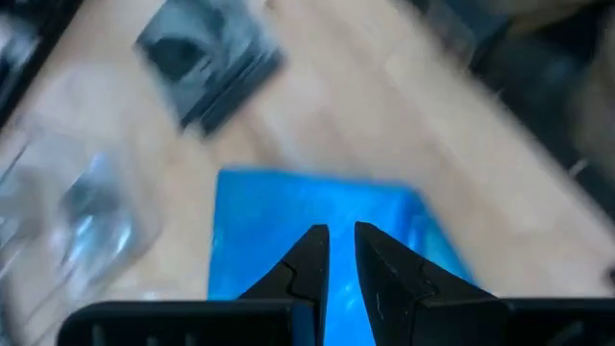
nearest pick (the top blue case at column 288, row 207, the surface at column 116, row 247): the top blue case at column 288, row 207
nearest pick (the surface at column 474, row 247, the surface at column 226, row 82): the surface at column 474, row 247
nearest pick (the surface at column 290, row 59, the surface at column 339, row 234): the surface at column 339, row 234
nearest pick (the surface at column 460, row 226, the surface at column 70, row 294): the surface at column 460, row 226
3D dist the surface at column 226, row 82 to the top blue case at column 288, row 207: 6.0 inches
